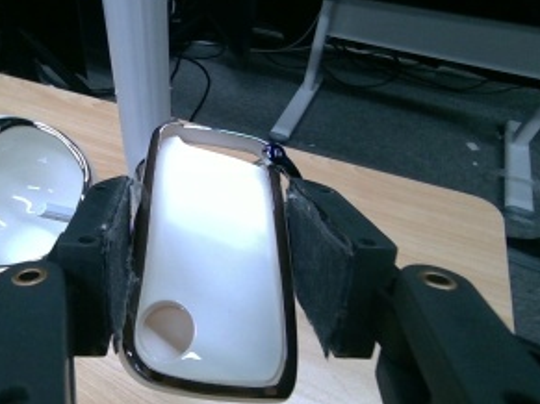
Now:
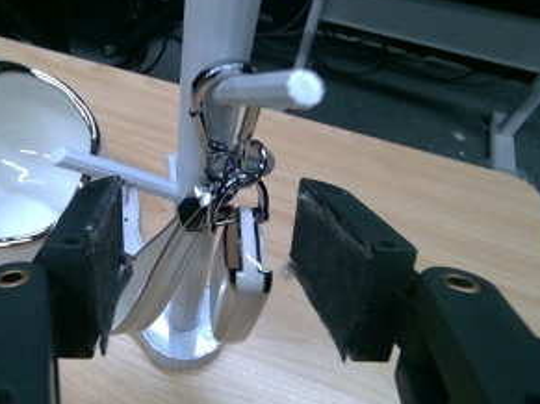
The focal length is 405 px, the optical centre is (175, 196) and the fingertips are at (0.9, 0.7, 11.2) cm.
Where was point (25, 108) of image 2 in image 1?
[30, 152]
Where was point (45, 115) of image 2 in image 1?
[48, 157]
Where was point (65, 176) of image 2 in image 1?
[66, 208]
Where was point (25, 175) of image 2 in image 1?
[30, 207]
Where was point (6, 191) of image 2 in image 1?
[16, 221]
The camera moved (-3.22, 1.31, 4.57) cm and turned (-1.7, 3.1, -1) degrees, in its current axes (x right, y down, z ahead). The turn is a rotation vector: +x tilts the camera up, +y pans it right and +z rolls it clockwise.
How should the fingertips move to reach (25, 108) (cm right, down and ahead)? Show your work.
In image 1: (30, 152)
Lens distortion: small
With the camera's turn undone = (30, 152) rotated by (1.7, -3.1, 1) degrees = (5, 136)
Shift in y = 136 - 108 = 28 px
Pixels from centre = 136 - 196 = -60 px
Depth = (focal length * move down - pixels from centre * move ahead) / shift = (405 * 1.31 - (-60) * 4.57) / 28 = (530.55 - (-274.2)) / 28 = 804.75 / 28 = 28.7 cm
Right of the camera = (x - centre x) * depth / focal length = (25 - 175) * 28.7 / 405 = -10.6 cm
Down from the camera = (y - centre y) * depth / focal length = (108 - 196) * 28.7 / 405 = -6.2 cm
From the fingertips = (right, down, depth) - fingertips = (-10.6, -6.2, 28.7) - (0.9, 0.7, 11.2) = (-11.5, -6.9, 17.5) cm
Would the fingertips close on that exact spot? no
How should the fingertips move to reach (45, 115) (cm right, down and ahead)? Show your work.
In image 1: (48, 157)
Lens distortion: small
With the camera's turn undone = (48, 157) rotated by (1.7, -3.1, 1) degrees = (24, 142)
Shift in y = 142 - 115 = 27 px
Pixels from centre = 142 - 196 = -54 px
Depth = (focal length * move down - pixels from centre * move ahead) / shift = (405 * 1.31 - (-54) * 4.57) / 27 = (530.55 - (-246.78)) / 27 = 777.33 / 27 = 28.8 cm
Right of the camera = (x - centre x) * depth / focal length = (45 - 175) * 28.8 / 405 = -9.2 cm
Down from the camera = (y - centre y) * depth / focal length = (115 - 196) * 28.8 / 405 = -5.8 cm
From the fingertips = (right, down, depth) - fingertips = (-9.2, -5.8, 28.8) - (0.9, 0.7, 11.2) = (-10.1, -6.5, 17.6) cm
Would the fingertips close on that exact spot? no
